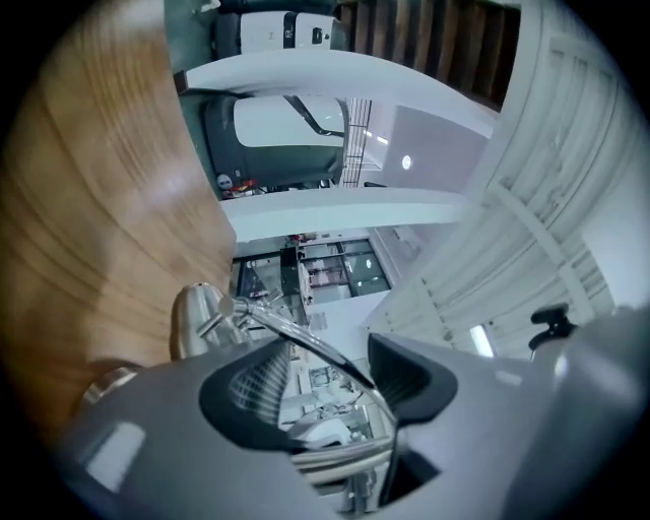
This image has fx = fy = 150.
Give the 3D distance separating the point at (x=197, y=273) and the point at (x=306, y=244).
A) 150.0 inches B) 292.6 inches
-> B) 292.6 inches
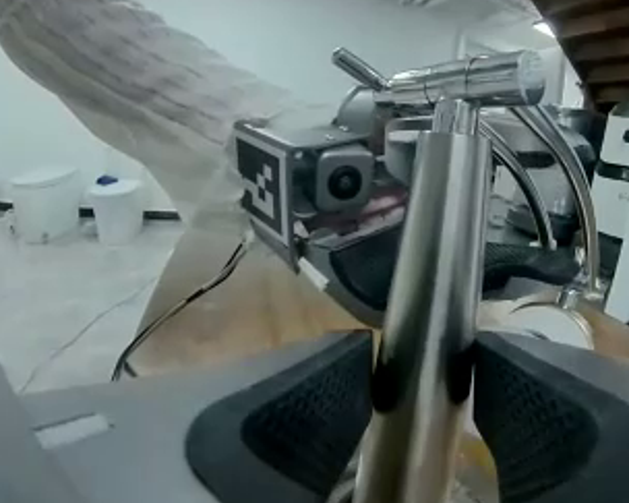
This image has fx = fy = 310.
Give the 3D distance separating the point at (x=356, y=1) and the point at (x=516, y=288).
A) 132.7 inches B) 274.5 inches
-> A) 132.7 inches
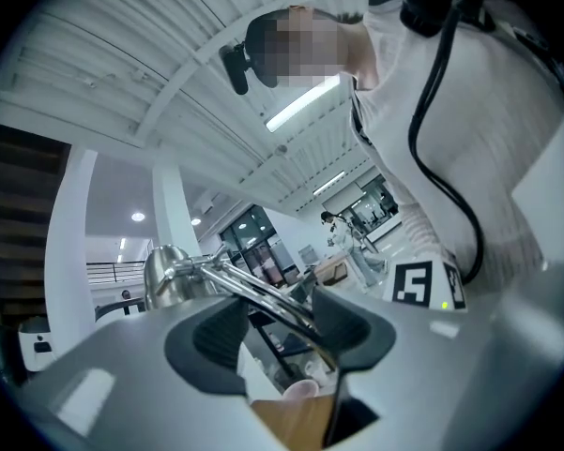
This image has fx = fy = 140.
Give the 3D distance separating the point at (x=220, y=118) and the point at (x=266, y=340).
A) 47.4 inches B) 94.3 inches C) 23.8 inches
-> B) 94.3 inches
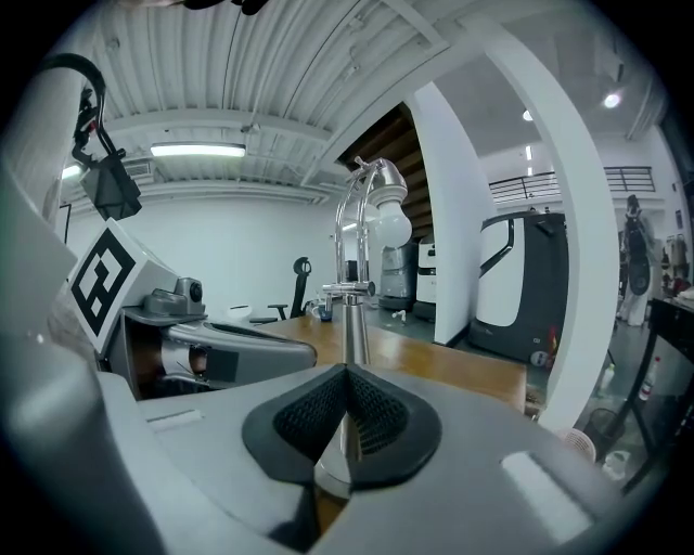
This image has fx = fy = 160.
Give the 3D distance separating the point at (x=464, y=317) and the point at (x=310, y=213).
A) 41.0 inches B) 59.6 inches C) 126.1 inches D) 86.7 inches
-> C) 126.1 inches
